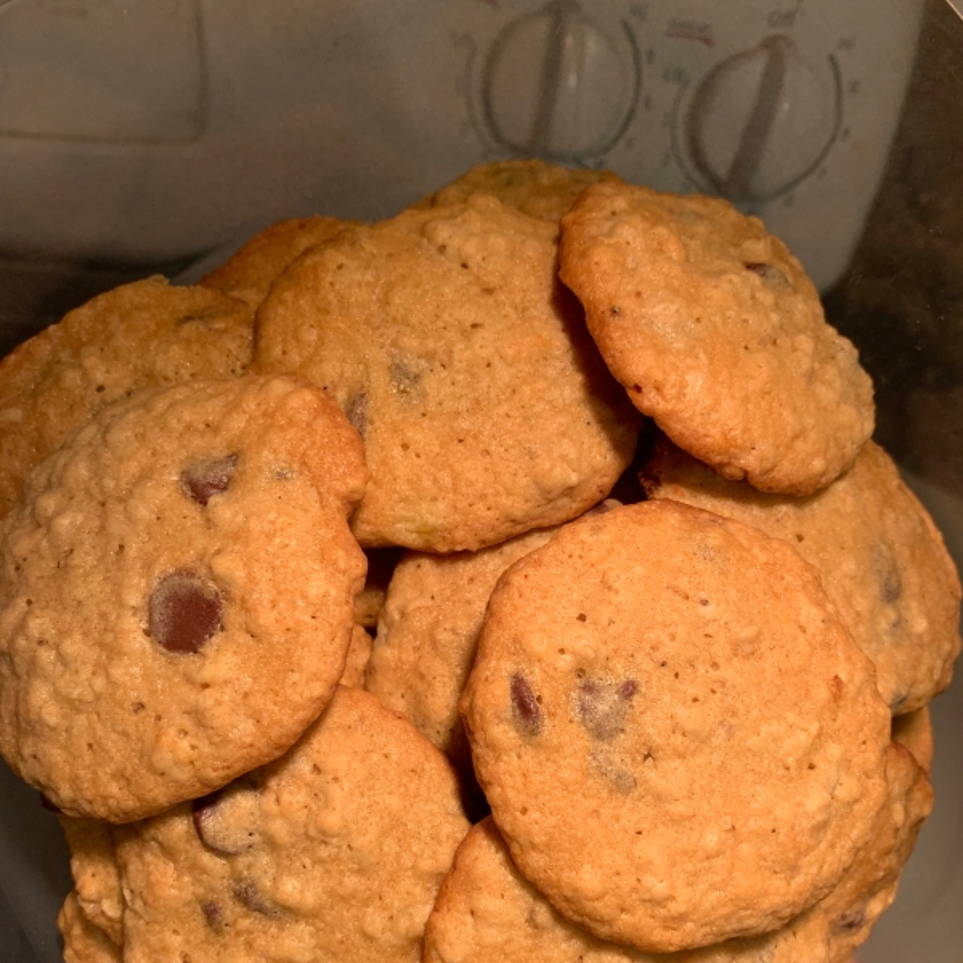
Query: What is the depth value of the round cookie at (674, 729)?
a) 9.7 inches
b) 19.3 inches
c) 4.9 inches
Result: a)
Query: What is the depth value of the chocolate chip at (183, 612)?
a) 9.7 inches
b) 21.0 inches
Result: a)
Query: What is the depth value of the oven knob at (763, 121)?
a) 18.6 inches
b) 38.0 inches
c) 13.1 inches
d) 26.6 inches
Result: c)
